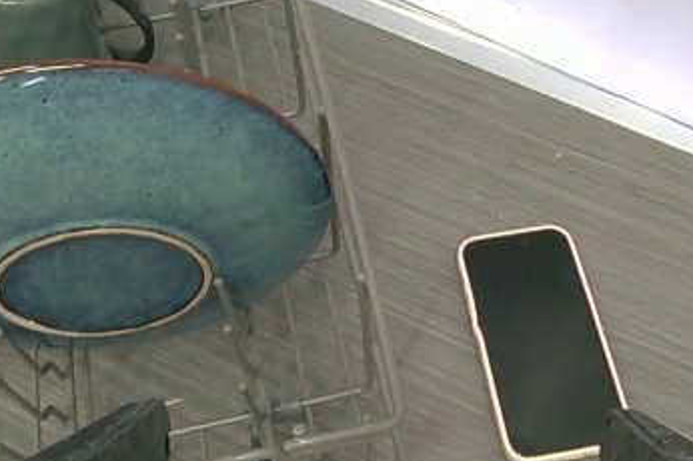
### Quick check: fingertips to the phone at (x=541, y=341), along the approach axis, how far? In centimeters, please.
21.8 centimeters or so.

### What direction, left or right, puts the gripper in line with the phone at (x=541, y=341)?
For the phone at (x=541, y=341), it's right.

